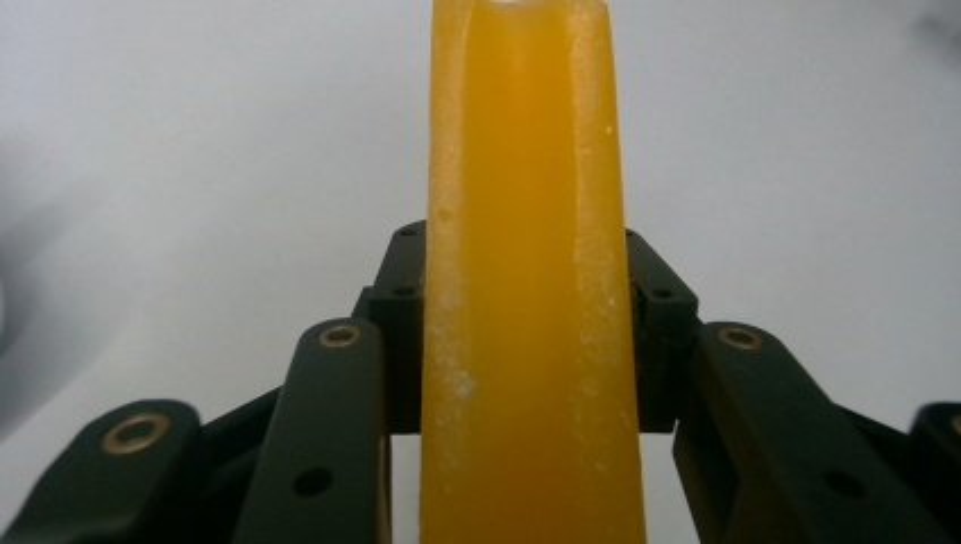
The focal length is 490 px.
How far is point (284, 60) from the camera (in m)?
0.24
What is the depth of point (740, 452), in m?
0.06
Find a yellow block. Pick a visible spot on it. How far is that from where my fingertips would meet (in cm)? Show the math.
Where the fingertips would meet: at (502, 250), depth ≈ 10.8 cm
Yellow block: at (529, 422), depth ≈ 7.1 cm
Forward = object depth - fingertip depth = 7.1 - 10.8 = -3.7 cm
Right of the fingertips ≈ 0.2 cm
Down from the fingertips ≈ 2.6 cm
Distance = √(forward² + right² + down²) = √((-3.7)² + 0.2² + 2.6²) = 4.5 cm
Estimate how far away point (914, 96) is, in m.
0.25
